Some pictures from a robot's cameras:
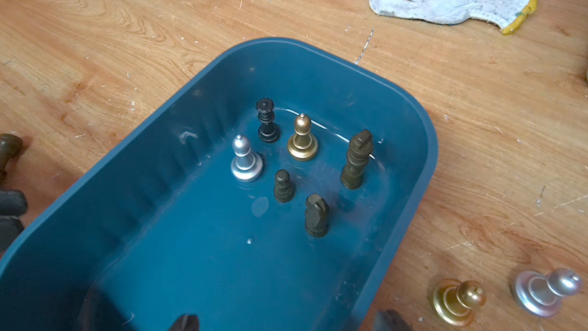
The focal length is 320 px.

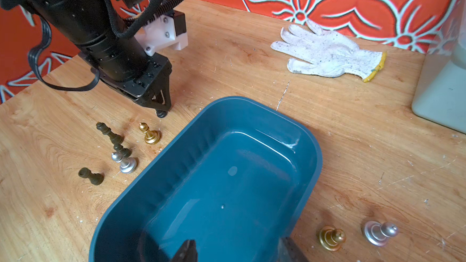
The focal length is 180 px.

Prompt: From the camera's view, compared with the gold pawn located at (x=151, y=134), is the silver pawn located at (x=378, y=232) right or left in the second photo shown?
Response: Right

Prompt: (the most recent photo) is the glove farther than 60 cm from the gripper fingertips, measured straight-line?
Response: No

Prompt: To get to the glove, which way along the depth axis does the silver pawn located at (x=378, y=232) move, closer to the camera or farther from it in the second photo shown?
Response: Farther

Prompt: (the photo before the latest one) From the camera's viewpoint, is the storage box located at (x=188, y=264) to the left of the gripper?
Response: Yes

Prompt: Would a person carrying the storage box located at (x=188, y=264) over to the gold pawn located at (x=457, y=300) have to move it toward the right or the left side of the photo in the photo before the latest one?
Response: Right

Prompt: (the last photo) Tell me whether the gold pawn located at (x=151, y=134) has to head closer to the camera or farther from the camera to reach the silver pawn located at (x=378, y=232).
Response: Closer

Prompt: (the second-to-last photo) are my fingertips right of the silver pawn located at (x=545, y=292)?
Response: No

